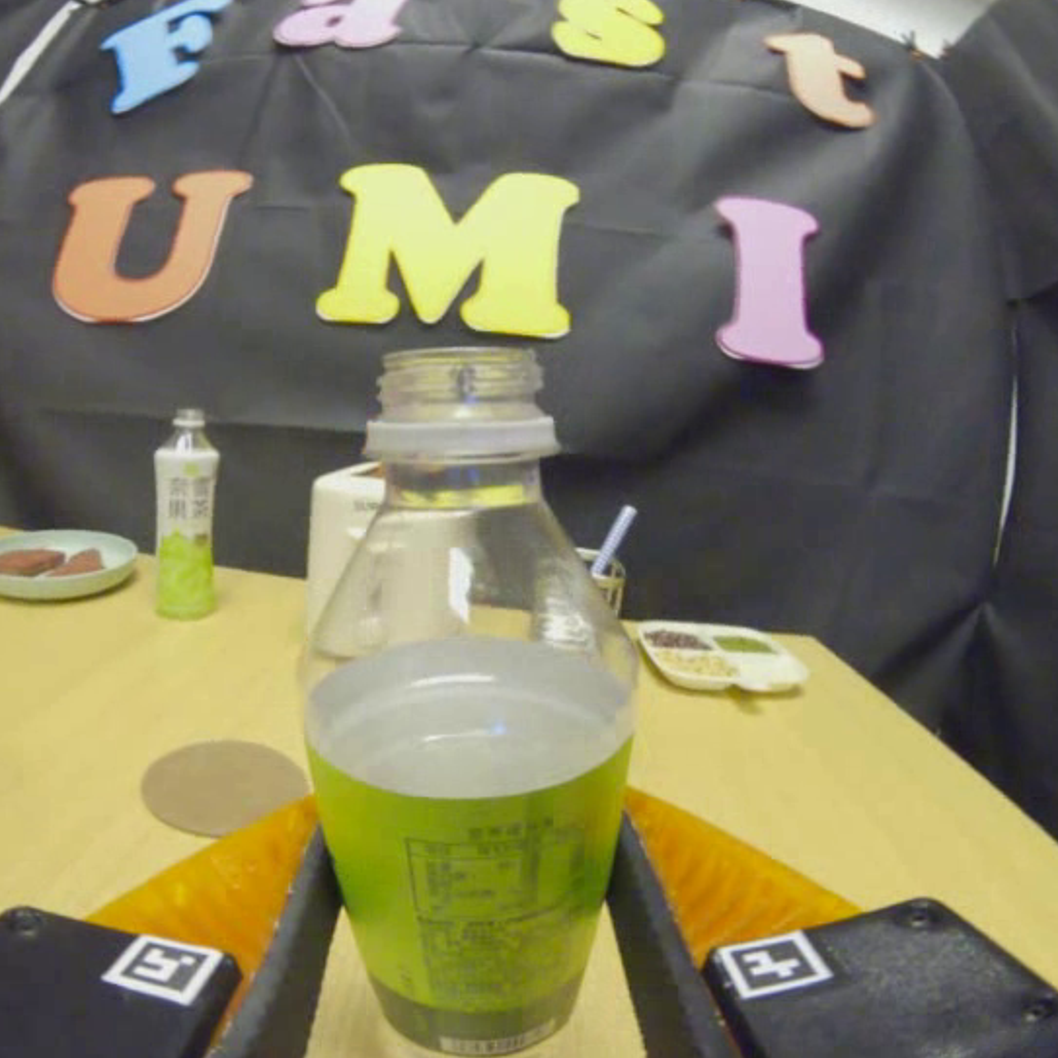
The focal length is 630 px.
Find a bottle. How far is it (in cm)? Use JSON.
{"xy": [464, 675], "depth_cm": 10.4}
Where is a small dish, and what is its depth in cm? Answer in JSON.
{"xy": [22, 587], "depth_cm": 52.6}
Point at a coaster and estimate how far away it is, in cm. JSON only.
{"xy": [213, 782], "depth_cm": 32.0}
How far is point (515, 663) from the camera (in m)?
0.105
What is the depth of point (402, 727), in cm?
10.2
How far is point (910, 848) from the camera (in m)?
0.270
